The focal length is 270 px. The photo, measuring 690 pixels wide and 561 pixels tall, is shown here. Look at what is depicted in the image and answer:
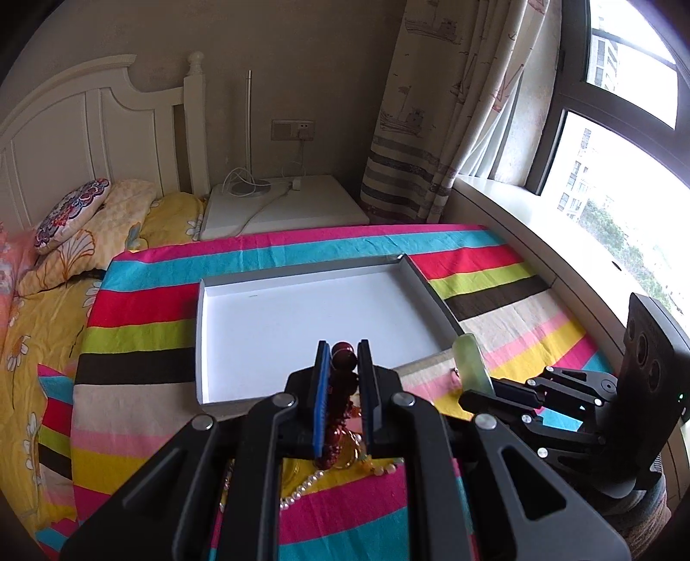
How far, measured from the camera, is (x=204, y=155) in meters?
0.82

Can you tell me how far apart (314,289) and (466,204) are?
535mm

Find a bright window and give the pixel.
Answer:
(621, 143)

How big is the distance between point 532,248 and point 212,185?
3.644ft

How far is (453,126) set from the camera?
23.05 inches

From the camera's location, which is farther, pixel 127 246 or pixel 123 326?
pixel 127 246

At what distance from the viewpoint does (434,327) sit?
32.7 centimetres

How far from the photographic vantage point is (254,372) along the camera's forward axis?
25.1cm

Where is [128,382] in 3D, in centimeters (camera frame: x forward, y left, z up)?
(20.9, 24.1, -11.0)

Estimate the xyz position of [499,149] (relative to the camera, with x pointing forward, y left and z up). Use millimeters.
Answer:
(667, -501, 431)

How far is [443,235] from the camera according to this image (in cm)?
51.8

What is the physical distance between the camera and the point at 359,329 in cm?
31.2

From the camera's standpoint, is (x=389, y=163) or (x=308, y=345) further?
(x=389, y=163)

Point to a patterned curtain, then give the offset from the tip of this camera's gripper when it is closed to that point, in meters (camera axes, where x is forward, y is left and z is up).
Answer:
[449,108], offset (0.493, -0.316, 0.560)

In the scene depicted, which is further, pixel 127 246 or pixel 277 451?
pixel 127 246

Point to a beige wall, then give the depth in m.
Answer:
(302,56), 0.711 m

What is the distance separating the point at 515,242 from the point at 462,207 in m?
0.20

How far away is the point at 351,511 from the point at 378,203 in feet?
2.84

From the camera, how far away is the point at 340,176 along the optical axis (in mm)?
1122

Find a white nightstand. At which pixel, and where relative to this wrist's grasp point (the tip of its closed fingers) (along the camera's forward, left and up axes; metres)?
[285, 207], offset (0.690, 0.188, 0.281)

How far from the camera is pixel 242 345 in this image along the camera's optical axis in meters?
0.27
